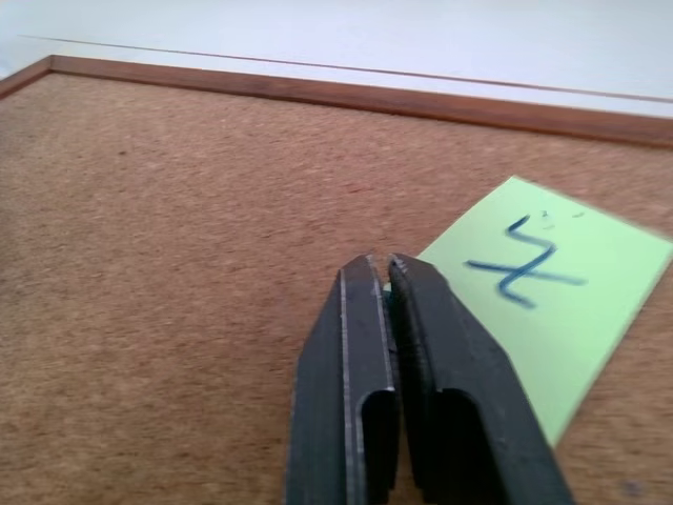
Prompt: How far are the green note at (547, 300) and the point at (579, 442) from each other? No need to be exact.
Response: 35 mm

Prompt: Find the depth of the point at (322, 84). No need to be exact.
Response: 195 mm

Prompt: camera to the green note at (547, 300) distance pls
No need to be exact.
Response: 106 mm

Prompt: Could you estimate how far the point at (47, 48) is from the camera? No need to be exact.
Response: 321 mm

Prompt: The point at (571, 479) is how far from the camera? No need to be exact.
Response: 78 mm

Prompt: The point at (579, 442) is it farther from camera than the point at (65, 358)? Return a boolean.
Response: false

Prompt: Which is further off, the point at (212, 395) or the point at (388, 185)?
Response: the point at (388, 185)

